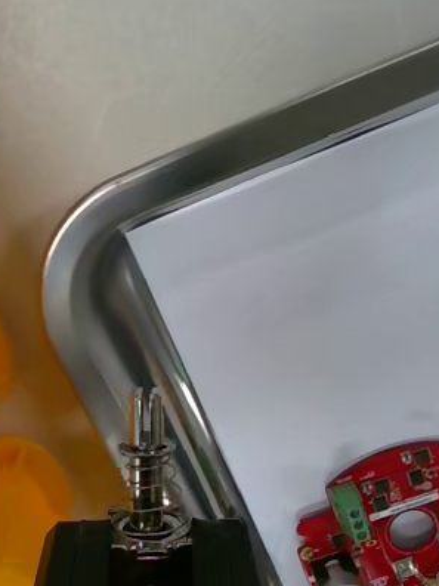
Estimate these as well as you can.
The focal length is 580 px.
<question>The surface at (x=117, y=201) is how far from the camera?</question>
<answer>Estimated at 15.6 cm.</answer>
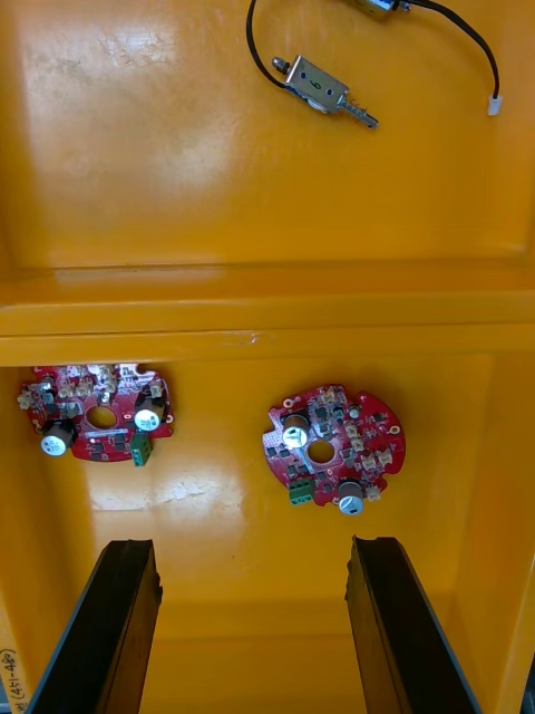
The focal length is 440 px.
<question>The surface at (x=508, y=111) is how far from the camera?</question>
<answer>Estimated at 22.9 cm.</answer>
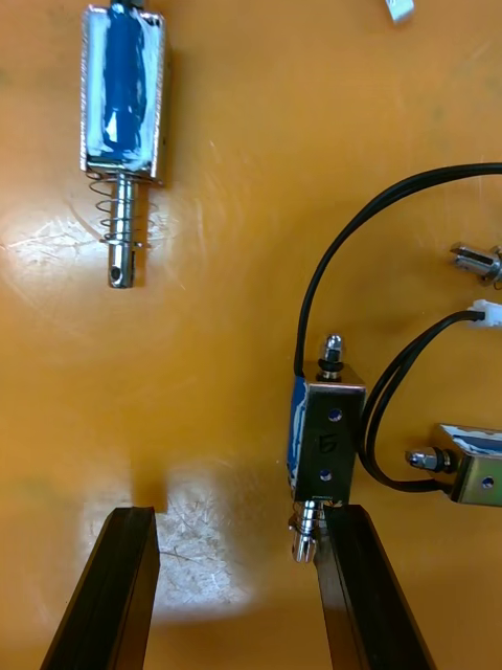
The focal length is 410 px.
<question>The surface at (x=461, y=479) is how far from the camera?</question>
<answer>Estimated at 9.7 cm.</answer>
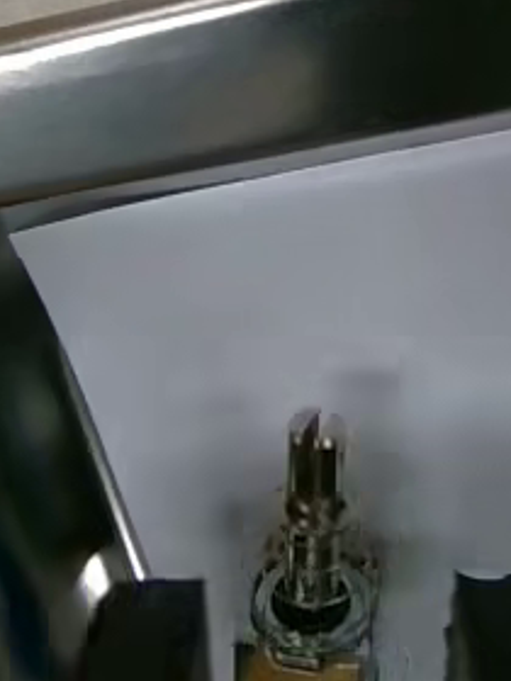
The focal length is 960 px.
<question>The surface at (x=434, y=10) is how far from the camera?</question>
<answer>Estimated at 6.0 cm.</answer>
